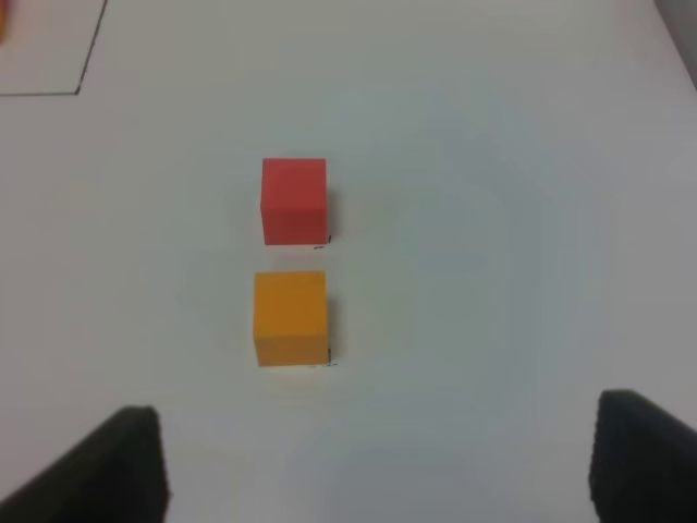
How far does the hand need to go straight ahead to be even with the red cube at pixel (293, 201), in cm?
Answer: 29.6 centimeters along the approach axis.
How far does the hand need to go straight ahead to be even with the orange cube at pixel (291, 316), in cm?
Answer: 22.7 centimeters along the approach axis.
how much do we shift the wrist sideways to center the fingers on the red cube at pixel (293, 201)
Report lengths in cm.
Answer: Just about 2.9 centimeters left.
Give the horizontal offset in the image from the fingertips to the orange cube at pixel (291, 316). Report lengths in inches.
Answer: Something like 1.1 inches left.
